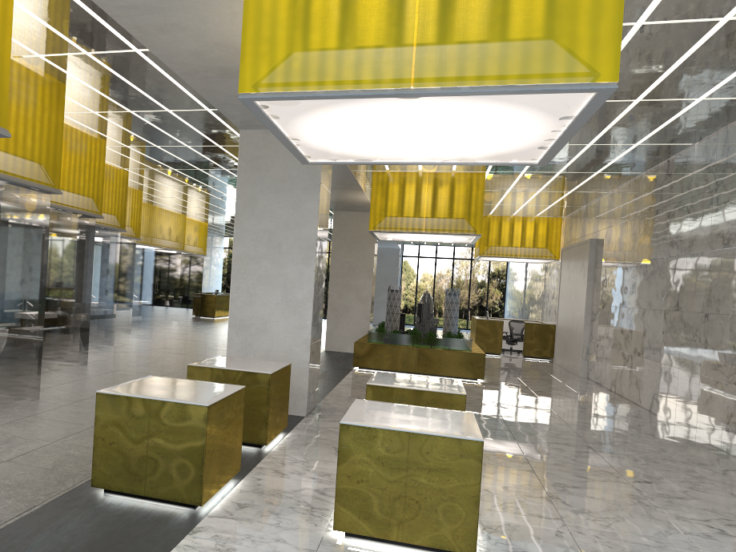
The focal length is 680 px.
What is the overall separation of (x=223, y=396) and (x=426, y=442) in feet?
7.34

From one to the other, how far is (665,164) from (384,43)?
13.9 meters

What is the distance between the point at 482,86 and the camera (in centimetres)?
610

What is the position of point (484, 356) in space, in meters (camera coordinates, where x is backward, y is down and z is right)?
(-20.75, 2.30, 3.14)

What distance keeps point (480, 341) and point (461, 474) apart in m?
24.7

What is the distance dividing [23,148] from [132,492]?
664 cm

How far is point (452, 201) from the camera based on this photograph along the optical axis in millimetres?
20583

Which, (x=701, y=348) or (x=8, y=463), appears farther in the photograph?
(x=701, y=348)

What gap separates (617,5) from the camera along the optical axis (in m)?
6.02

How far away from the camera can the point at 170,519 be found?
657 cm

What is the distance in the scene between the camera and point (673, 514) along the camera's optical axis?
9.24 metres

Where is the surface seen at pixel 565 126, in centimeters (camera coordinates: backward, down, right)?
(-738, -145, 184)

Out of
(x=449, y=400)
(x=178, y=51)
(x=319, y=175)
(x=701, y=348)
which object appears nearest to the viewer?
(x=178, y=51)

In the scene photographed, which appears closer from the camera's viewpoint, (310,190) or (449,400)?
(449,400)

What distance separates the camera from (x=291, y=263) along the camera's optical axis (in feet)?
42.4

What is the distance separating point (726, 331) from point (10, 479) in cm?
1252

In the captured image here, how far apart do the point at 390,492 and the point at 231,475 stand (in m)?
2.20

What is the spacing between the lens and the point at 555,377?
78.9ft

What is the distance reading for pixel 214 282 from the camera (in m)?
51.0

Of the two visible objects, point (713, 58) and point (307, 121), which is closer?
point (307, 121)

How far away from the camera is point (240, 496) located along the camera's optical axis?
762cm

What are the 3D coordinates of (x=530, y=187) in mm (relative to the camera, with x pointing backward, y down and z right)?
(-23006, -2714, 4794)

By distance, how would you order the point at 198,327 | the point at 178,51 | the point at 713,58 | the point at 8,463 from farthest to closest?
the point at 198,327 > the point at 713,58 > the point at 178,51 > the point at 8,463
